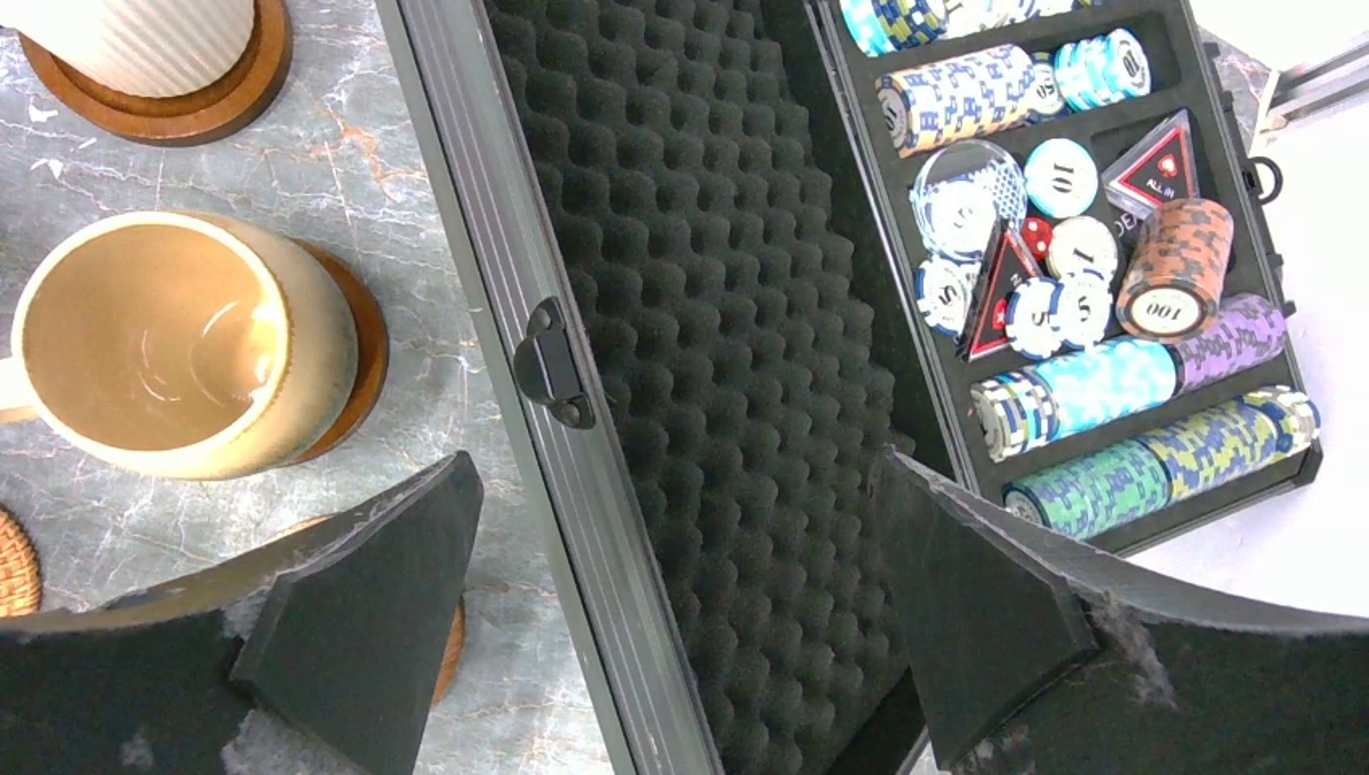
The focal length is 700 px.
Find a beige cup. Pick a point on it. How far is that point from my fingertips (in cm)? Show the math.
Where the fingertips would meet: at (673, 468), depth ≈ 15.0 cm
Beige cup: at (183, 362), depth ≈ 29.0 cm
Ahead = object depth - fingertip depth = 29.0 - 15.0 = 14.0 cm
Right of the fingertips ≈ -20.7 cm
Down from the fingertips ≈ -2.8 cm
Distance = sqrt(ahead^2 + right^2 + down^2) = sqrt(14.0^2 + (-20.7)^2 + (-2.8)^2) = 25.1 cm
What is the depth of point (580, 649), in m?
0.194
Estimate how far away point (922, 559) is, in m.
0.119
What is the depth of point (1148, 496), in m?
0.333
